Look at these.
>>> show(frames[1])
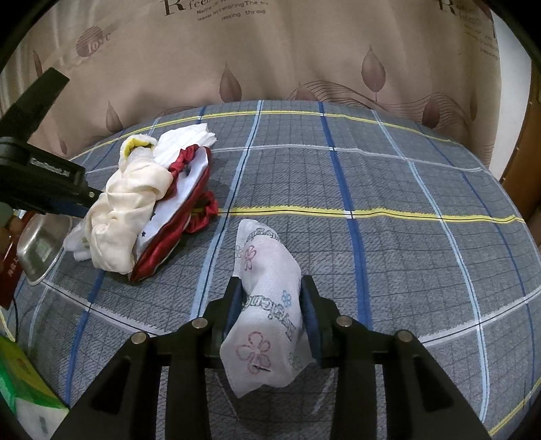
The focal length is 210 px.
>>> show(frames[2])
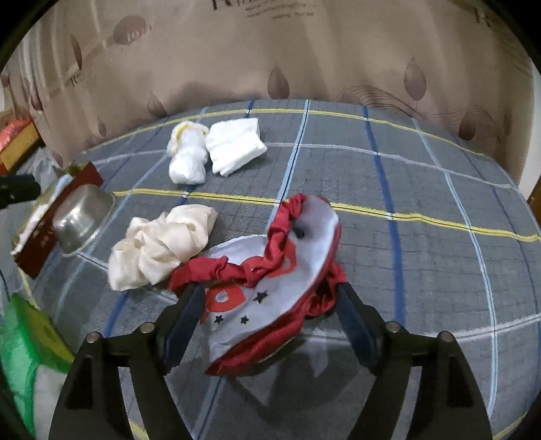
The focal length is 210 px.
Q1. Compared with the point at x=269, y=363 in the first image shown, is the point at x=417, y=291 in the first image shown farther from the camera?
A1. yep

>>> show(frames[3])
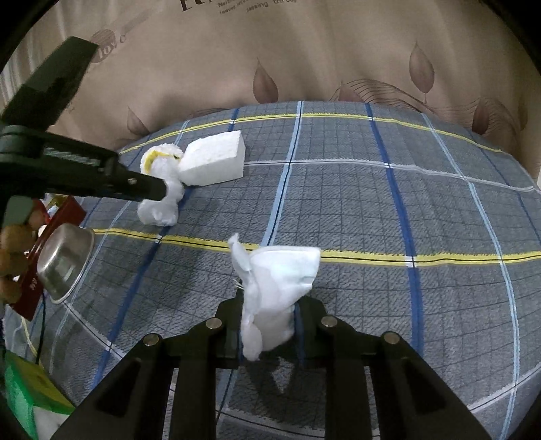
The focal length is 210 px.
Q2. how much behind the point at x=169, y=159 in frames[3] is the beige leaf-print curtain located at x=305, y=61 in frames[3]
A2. 3.9 centimetres

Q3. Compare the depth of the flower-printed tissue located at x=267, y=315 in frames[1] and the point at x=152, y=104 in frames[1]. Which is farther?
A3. the point at x=152, y=104 in frames[1]

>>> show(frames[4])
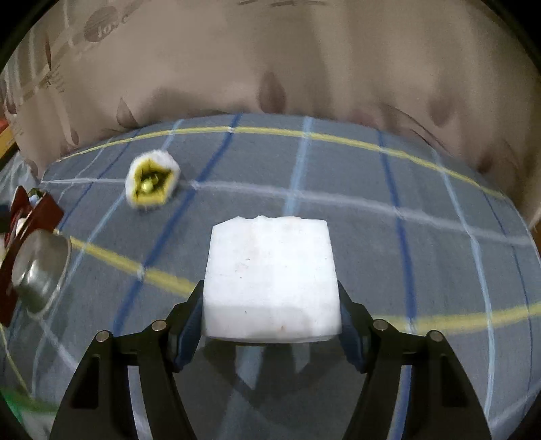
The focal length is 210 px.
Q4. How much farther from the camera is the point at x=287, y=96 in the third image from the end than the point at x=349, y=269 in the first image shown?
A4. 20.4 centimetres

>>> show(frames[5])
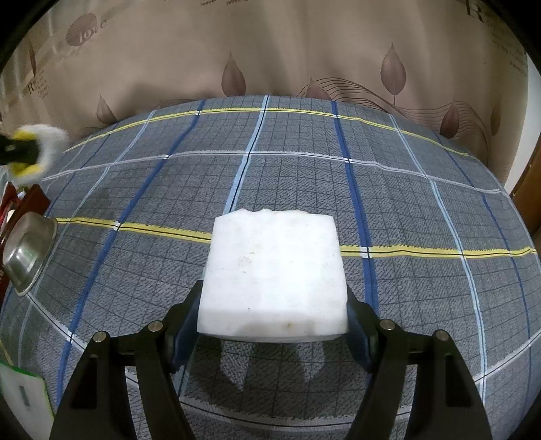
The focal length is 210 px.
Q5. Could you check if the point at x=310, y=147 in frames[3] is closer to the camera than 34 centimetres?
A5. yep

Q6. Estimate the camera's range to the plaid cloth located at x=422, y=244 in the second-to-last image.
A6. 14.9 centimetres

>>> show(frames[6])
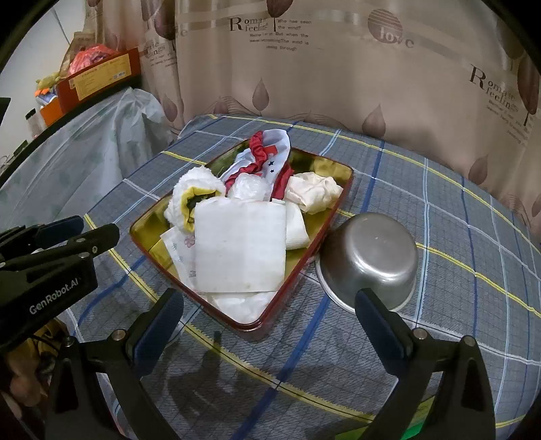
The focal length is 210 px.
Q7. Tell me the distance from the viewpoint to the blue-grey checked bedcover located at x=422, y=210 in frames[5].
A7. 15.6 centimetres

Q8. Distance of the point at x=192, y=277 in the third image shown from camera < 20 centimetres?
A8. yep

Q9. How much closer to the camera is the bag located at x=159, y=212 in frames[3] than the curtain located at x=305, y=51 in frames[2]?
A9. 8.6 centimetres

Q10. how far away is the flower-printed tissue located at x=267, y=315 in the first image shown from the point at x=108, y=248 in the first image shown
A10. 11.6 centimetres

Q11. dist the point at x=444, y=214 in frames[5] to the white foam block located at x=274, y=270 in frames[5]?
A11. 18.4 centimetres

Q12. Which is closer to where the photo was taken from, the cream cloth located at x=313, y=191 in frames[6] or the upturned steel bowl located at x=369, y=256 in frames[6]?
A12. the upturned steel bowl

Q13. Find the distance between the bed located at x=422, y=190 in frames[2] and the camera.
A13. 18.3 centimetres

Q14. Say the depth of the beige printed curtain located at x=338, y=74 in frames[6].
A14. 32.5 centimetres

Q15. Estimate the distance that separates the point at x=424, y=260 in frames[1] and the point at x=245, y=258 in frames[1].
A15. 13.6 centimetres

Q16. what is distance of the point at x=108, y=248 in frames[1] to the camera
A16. 11.1 centimetres

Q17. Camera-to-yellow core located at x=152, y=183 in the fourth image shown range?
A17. 18.0 centimetres

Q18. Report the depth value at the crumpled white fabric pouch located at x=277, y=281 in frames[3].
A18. 8.4 centimetres

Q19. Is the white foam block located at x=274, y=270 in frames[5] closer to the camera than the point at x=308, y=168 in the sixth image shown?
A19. yep

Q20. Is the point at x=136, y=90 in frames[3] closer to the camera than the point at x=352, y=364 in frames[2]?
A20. nope

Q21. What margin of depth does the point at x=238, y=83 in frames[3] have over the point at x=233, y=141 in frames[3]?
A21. 7.0 centimetres

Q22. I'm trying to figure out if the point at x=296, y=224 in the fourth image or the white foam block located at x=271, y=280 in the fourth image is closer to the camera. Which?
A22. the white foam block located at x=271, y=280 in the fourth image

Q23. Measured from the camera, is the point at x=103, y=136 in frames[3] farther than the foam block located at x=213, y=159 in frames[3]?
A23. yep

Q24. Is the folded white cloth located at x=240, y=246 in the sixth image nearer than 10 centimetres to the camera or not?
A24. nope

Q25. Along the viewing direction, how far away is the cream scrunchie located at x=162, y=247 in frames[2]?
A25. 13.3 centimetres

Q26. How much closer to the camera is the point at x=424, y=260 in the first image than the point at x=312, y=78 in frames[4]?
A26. 9.4 centimetres

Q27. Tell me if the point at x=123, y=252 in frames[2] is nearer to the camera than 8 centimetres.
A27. nope

